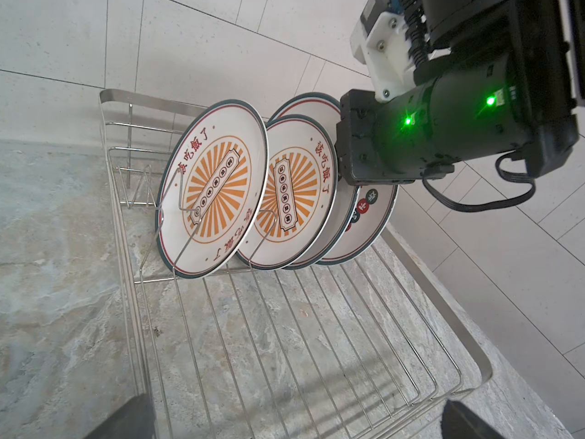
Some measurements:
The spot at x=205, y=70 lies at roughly 19.0 in from the camera.
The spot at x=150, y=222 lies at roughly 15.3 in from the camera.
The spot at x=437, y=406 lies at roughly 14.6 in from the camera.
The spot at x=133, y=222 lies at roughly 14.9 in from the camera.
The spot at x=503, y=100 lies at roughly 6.2 in from the camera.
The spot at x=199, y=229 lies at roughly 13.2 in from the camera.
